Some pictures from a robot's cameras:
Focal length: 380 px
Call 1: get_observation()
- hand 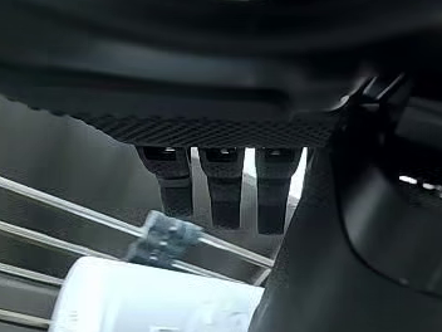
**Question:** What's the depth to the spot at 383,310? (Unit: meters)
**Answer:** 0.058 metres.

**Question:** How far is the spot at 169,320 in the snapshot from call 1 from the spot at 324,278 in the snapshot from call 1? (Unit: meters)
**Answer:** 0.136 metres.

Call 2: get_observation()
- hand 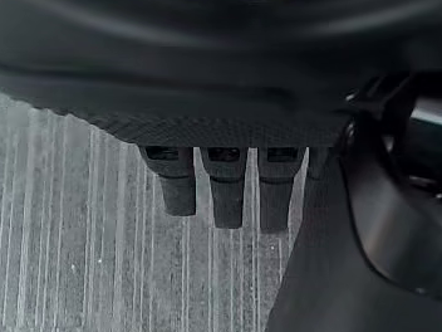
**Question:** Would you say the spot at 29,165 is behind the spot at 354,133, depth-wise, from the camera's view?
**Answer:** Yep.

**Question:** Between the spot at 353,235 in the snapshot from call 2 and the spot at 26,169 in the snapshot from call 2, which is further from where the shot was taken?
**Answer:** The spot at 26,169 in the snapshot from call 2.

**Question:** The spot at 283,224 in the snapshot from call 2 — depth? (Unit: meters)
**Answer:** 0.159 metres.

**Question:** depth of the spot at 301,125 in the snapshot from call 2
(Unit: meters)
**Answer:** 0.072 metres.

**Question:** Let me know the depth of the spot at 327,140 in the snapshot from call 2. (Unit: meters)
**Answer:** 0.077 metres.

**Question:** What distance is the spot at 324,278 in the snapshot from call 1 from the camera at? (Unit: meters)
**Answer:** 0.062 metres.

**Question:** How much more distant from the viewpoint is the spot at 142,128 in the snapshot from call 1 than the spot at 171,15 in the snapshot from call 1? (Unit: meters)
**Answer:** 0.032 metres.

